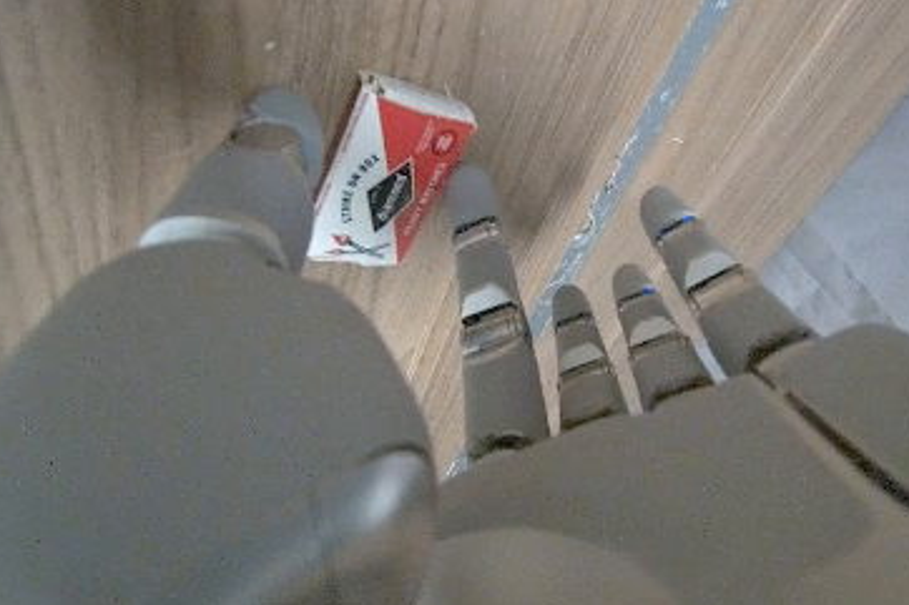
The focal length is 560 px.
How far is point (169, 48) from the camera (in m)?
0.120
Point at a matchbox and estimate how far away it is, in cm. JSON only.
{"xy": [390, 171], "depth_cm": 15.9}
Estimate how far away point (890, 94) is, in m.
0.369
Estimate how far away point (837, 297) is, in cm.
43.1
